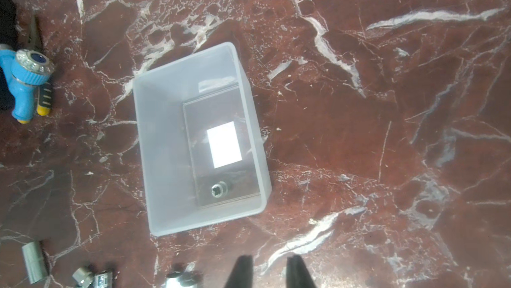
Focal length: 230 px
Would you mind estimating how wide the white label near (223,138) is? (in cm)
About 3.5 cm.

